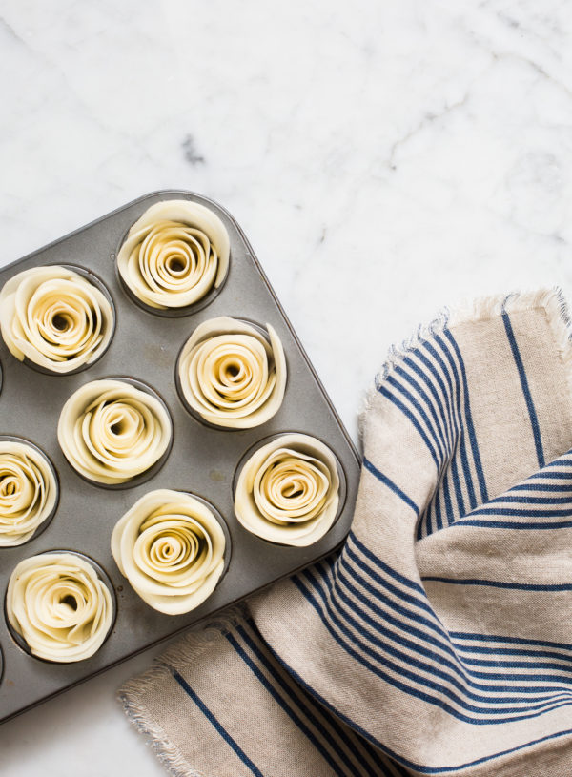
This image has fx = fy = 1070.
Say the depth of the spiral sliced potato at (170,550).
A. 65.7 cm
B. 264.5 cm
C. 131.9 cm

A

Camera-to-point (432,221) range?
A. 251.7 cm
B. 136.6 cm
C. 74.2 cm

C

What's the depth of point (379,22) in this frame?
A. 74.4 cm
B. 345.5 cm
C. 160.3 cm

A

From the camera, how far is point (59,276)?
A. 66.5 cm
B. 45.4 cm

A

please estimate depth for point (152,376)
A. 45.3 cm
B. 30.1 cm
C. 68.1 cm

C

